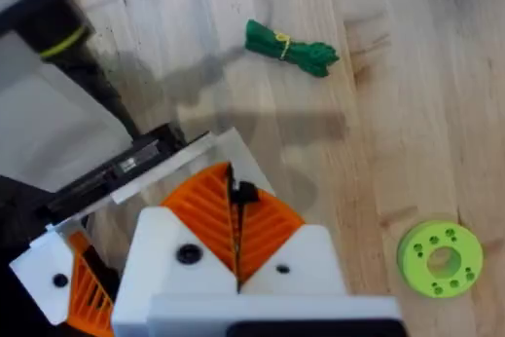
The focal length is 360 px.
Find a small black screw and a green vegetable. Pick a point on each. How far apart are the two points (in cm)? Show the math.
Small black screw: pixel (244, 194), depth ≈ 18.3 cm
Green vegetable: pixel (290, 49), depth ≈ 36.8 cm
Offset across the image ≈ 14.5 cm
Depth offset = 36.8 - 18.3 = 18.5 cm
Straight-line distance = sqrt(offset across the image^2 + depth offset^2) = sqrt(14.5^2 + 18.5^2) = 23.5 cm
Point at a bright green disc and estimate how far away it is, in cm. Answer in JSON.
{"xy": [441, 259], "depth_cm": 41.2}
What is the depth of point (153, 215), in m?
0.164
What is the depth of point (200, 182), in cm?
18.2
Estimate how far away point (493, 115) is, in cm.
39.3
